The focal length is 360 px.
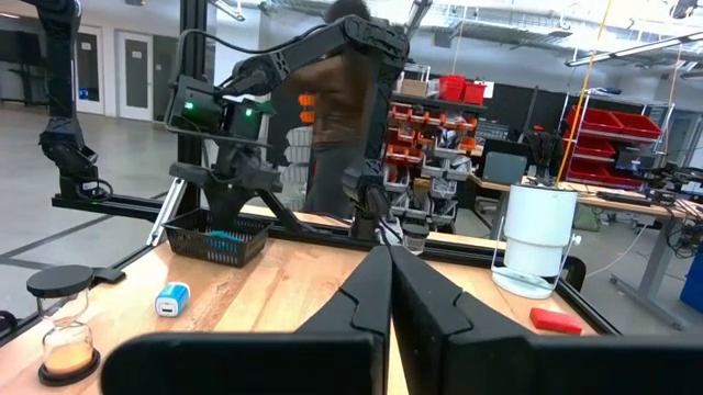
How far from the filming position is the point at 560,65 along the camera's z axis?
445.8 cm

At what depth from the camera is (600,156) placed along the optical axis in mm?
3501

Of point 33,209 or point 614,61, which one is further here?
point 614,61

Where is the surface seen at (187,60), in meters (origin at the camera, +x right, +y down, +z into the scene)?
(-0.298, -0.247, 0.632)

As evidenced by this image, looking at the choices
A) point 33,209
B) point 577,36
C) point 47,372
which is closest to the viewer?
point 47,372

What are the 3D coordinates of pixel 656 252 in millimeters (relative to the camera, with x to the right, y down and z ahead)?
(2134, 384, 2476)

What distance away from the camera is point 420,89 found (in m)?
2.22

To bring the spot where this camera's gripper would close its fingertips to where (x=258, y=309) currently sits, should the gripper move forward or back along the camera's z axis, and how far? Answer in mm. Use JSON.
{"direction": "forward", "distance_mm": 370}

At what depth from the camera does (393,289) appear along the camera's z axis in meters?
0.08

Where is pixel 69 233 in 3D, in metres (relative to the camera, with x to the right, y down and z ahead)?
(-1.886, 0.230, 2.335)

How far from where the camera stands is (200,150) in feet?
2.27

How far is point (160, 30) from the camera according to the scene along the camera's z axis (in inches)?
172.22

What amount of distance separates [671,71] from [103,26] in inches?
274.97

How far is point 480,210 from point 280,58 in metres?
3.22

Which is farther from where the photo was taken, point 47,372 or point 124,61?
point 124,61

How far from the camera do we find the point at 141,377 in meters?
0.04

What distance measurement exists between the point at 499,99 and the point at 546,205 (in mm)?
4236

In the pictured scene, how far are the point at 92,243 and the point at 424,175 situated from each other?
217.4 cm

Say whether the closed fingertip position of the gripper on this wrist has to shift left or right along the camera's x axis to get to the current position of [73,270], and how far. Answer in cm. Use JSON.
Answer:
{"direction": "left", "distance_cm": 27.4}

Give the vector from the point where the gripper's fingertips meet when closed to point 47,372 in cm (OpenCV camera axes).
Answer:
(-29.4, 14.3, 21.7)

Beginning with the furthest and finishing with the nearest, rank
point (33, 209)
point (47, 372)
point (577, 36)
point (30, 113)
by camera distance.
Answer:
point (30, 113) → point (577, 36) → point (33, 209) → point (47, 372)

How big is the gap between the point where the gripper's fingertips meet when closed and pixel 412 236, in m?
0.48

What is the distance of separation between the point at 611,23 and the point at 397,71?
4805 mm

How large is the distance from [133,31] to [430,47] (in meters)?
3.72

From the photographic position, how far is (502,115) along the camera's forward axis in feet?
14.25

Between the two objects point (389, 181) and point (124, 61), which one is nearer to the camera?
point (389, 181)

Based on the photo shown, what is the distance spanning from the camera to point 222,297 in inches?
19.53
